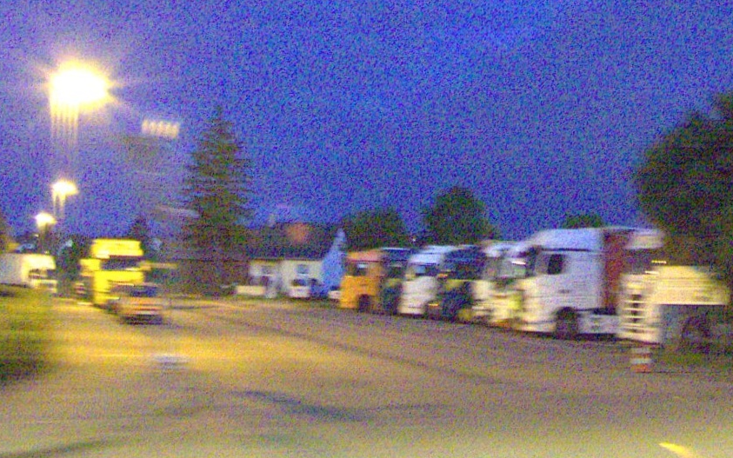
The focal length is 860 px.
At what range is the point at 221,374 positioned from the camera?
52.4ft

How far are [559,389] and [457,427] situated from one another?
470cm

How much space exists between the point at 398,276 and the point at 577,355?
89.0 feet

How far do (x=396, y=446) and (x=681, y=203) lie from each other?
14.7 meters

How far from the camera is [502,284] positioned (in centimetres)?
3406

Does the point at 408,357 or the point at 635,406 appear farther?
the point at 408,357

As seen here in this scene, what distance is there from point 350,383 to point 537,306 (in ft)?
52.8

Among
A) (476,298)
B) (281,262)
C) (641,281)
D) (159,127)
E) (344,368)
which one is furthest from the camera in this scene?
(281,262)

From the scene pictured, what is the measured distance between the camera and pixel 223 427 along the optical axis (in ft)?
34.2

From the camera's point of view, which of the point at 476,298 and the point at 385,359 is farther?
the point at 476,298

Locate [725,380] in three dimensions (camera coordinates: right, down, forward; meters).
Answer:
(7.82, 3.12, 17.58)

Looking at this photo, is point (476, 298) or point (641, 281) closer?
point (641, 281)

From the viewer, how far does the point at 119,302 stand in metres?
36.9

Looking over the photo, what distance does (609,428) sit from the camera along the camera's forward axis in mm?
10597

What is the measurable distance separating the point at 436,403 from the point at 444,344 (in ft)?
44.7

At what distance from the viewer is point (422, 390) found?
14.3 meters

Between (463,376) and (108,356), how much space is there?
7.03 m

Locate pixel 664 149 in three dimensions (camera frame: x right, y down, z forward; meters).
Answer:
(7.35, -1.93, 20.65)

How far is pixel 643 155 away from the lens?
2095 centimetres

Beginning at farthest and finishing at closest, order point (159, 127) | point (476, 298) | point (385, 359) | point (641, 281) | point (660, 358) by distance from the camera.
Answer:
1. point (476, 298)
2. point (641, 281)
3. point (660, 358)
4. point (385, 359)
5. point (159, 127)

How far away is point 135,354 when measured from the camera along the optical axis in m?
18.5

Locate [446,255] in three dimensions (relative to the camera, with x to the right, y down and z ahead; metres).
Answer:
(3.96, 1.26, 41.98)

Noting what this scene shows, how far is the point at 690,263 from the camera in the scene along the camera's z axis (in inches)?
877
